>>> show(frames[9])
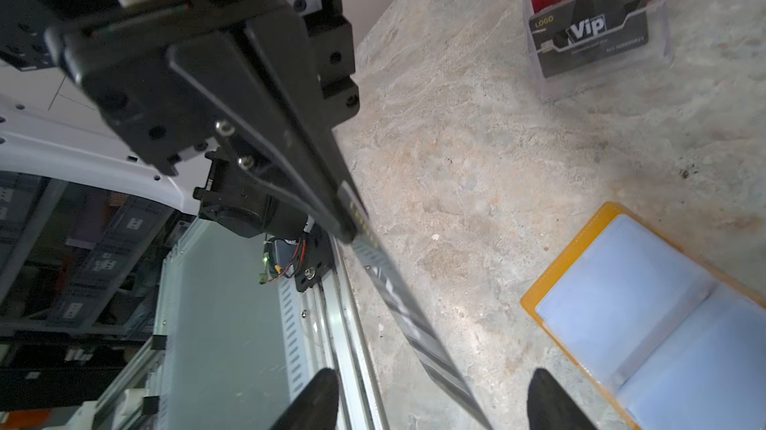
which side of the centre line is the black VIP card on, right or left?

right

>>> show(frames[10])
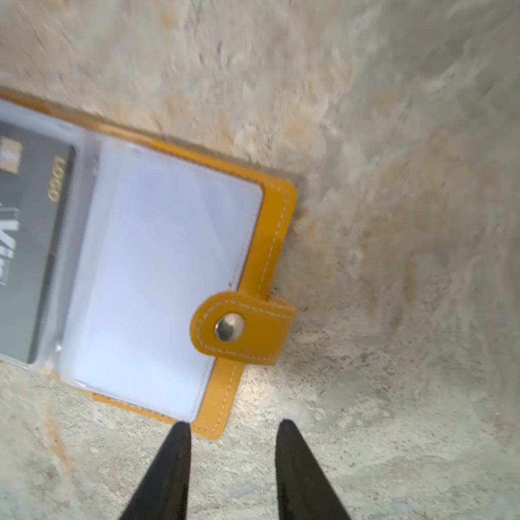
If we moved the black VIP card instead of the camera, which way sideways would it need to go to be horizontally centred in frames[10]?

right

